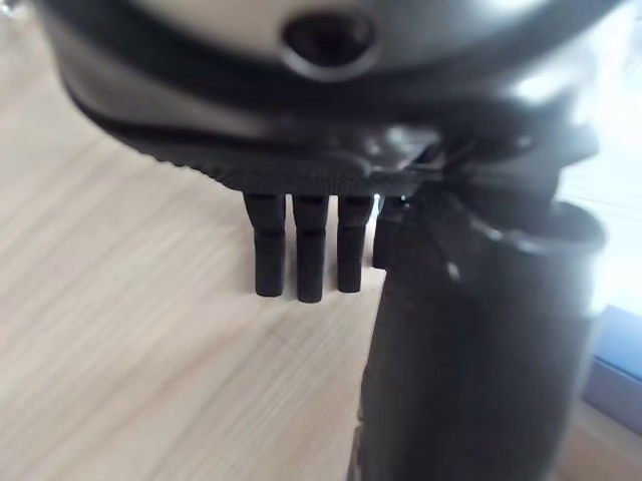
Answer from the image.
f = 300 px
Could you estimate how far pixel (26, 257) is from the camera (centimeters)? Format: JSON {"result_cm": 11.1}
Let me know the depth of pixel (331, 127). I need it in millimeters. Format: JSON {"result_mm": 44}
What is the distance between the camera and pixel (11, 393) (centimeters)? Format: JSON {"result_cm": 11.7}
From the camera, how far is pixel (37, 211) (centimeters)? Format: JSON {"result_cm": 10.9}
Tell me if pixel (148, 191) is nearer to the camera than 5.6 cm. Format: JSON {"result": false}
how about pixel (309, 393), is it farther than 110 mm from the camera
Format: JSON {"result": true}
